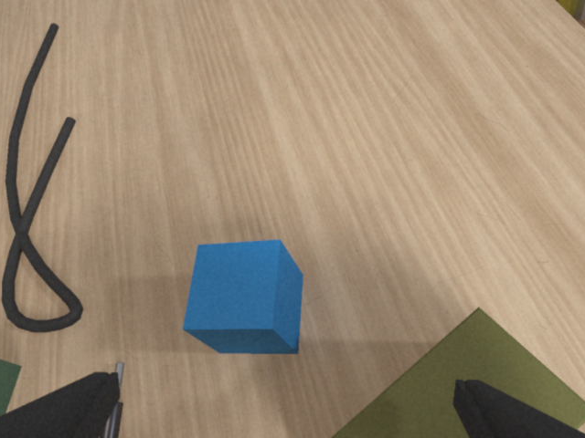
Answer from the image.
The camera is separated from the plug @ (117,413) by 21.1 cm.
The distance between the lens and the point at (37,374) is 23.9 cm.
A straight line from the block @ (245,298) to the point at (572,260) would be 13.1 cm long.
The block @ (245,298) sits 18.6 cm from the camera.
The depth of the point at (444,115) is 24.8 cm.
Measured from the camera, the point at (217,345) is 20.5 cm away.
Between the point at (572,260) and the point at (318,264), the greater distance from the camera belongs to the point at (318,264).
